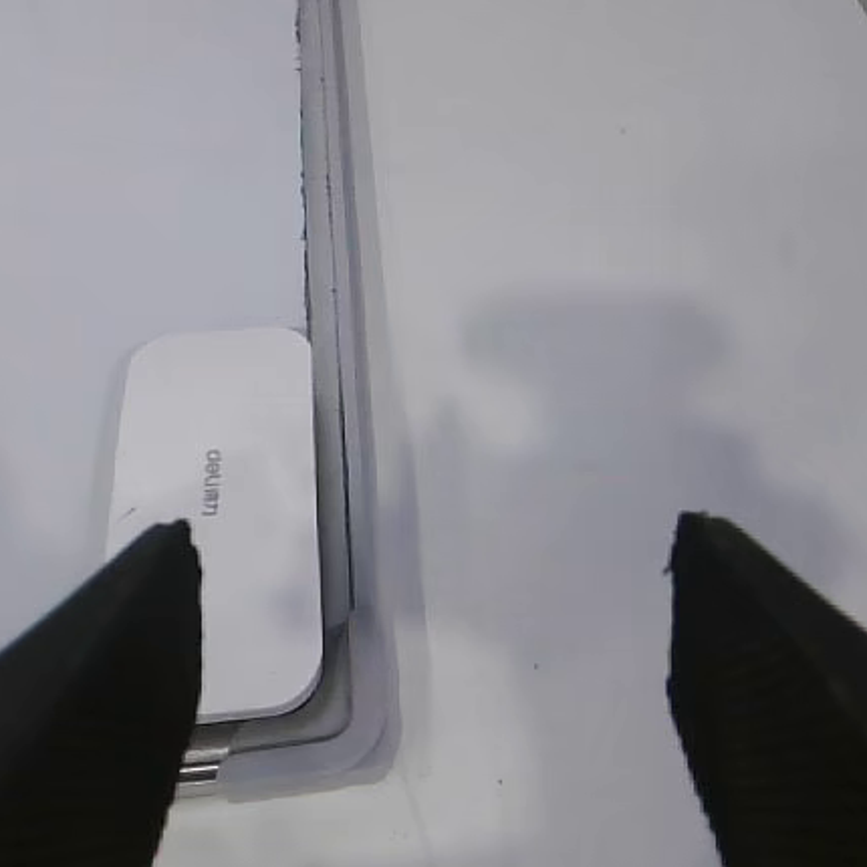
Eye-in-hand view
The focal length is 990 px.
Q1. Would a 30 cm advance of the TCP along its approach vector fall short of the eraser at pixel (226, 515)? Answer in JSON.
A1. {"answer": false}

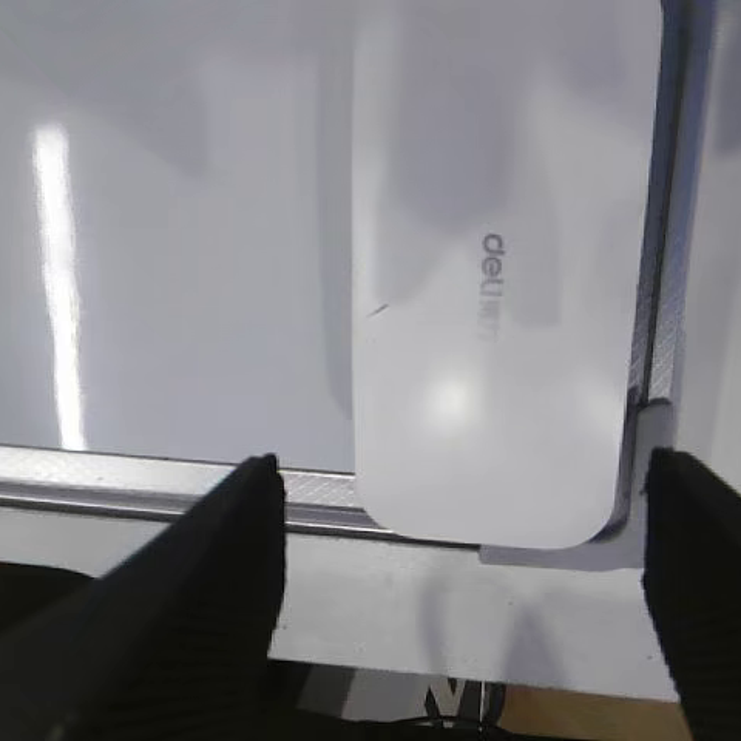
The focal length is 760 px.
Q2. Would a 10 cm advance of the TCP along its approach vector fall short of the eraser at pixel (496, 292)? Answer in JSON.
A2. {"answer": false}

